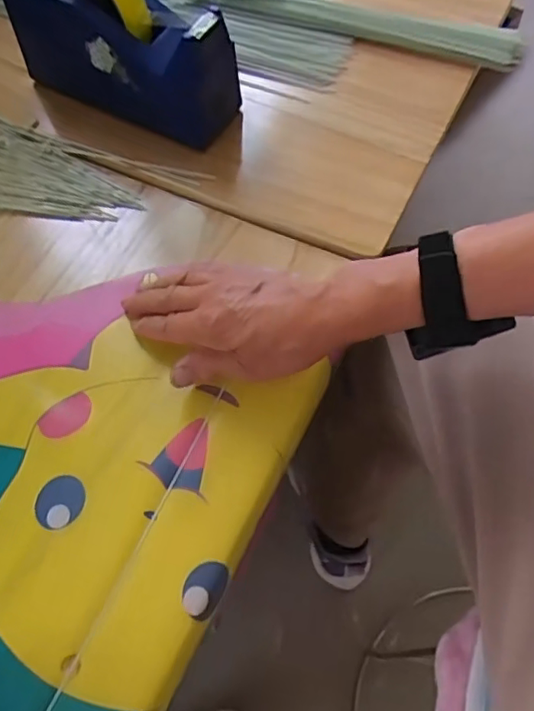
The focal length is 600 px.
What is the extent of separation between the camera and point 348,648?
0.814 m

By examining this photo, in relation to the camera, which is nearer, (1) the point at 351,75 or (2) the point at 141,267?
(2) the point at 141,267

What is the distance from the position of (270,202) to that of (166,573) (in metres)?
0.311

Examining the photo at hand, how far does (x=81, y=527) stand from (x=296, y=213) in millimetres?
302

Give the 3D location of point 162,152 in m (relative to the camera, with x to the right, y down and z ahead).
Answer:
(-0.094, -0.181, 0.550)

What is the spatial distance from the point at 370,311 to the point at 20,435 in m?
0.263

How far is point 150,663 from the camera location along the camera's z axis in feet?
1.181

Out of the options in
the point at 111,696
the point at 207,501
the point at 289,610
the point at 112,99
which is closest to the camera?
the point at 111,696

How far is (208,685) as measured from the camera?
77.1 cm

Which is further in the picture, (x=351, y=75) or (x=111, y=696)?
(x=351, y=75)

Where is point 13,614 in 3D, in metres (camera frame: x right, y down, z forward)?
(-0.161, 0.165, 0.373)

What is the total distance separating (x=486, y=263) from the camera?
1.107 ft

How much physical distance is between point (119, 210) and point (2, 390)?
18.9 centimetres

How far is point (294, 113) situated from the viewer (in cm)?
57.5

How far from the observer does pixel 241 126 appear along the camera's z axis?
568 mm

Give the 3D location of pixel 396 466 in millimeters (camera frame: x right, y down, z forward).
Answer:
(129, 111, 600)

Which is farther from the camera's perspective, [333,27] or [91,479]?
[333,27]

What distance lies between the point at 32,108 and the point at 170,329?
1.025ft

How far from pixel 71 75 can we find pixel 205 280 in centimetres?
26.3

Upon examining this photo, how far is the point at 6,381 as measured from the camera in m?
0.448

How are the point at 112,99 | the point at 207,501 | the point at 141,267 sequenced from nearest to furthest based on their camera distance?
1. the point at 207,501
2. the point at 141,267
3. the point at 112,99

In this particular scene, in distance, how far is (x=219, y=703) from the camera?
76.5 centimetres

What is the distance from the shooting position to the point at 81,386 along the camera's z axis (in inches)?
17.73
